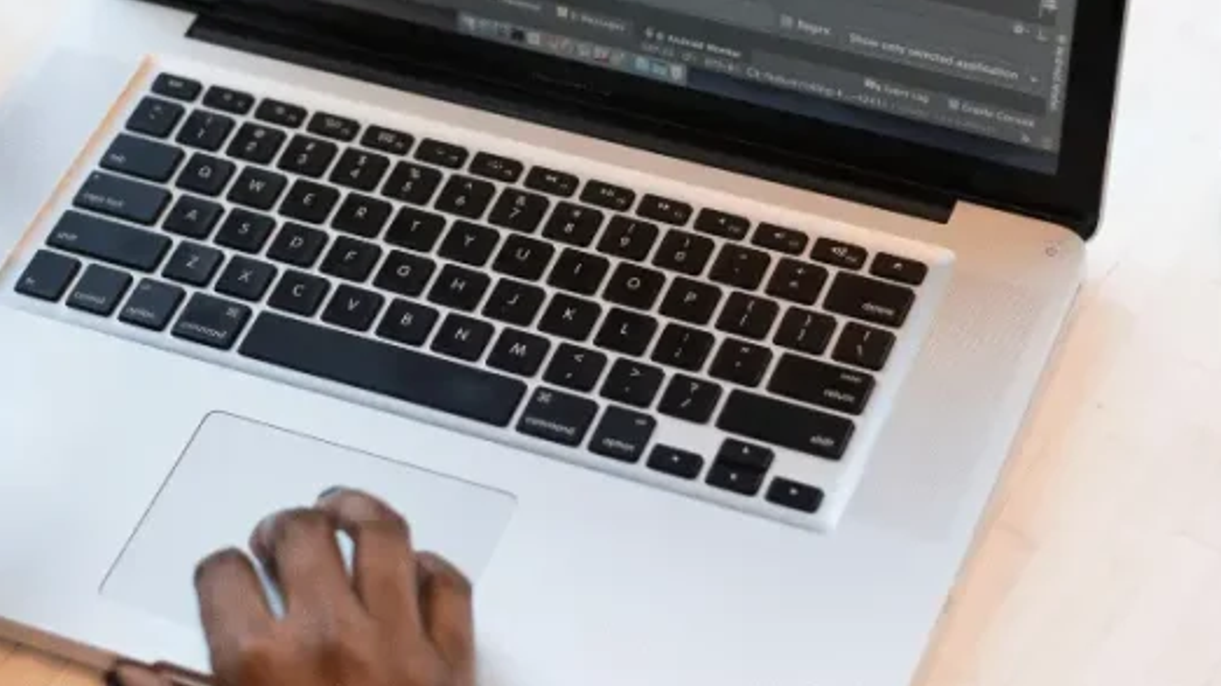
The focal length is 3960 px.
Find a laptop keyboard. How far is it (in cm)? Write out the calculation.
Location: (482, 288)
Edges: (80, 194), (876, 381)
Apparent span = sqrt((876 - 80)**2 + (381 - 194)**2) = 818 px
Actual span ~ 25.5 cm
Depth = focal length * actual span / apparent span = 3960 * 25.5 / 818 = 123.4 cm
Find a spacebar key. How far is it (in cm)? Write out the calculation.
Location: (384, 369)
Edges: (253, 334), (517, 402)
Apparent span = sqrt((517 - 253)**2 + (402 - 334)**2) = 273 px
Actual span ~ 8.4 cm
Depth = focal length * actual span / apparent span = 3960 * 8.4 / 273 = 121.8 cm
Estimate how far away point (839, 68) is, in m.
1.248
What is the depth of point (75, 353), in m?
1.233
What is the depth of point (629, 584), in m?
1.162
